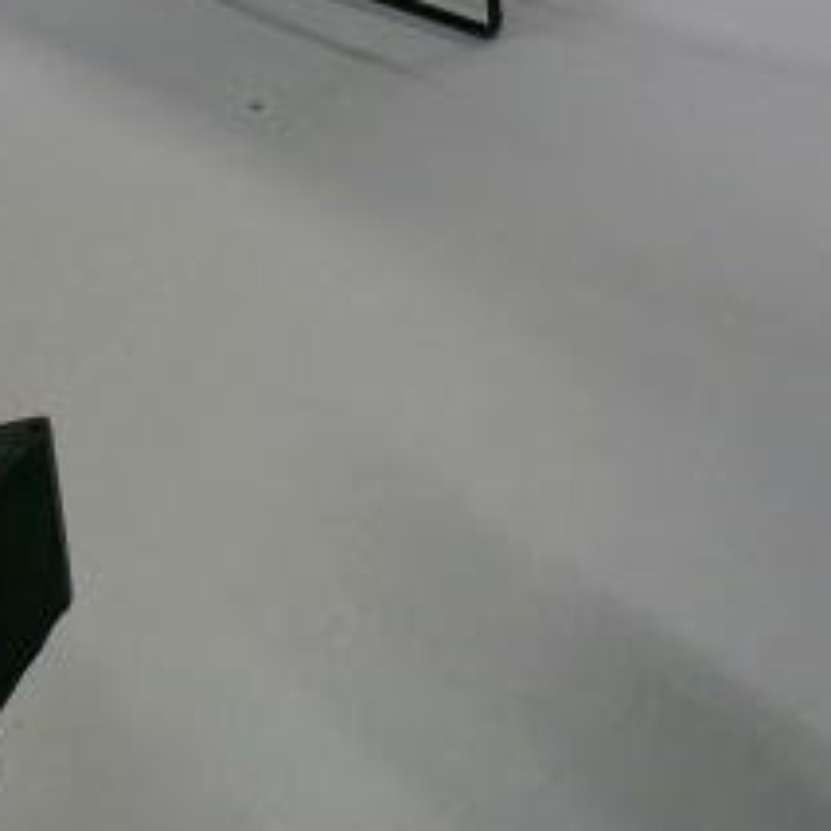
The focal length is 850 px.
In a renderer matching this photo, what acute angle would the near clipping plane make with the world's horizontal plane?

~36 degrees

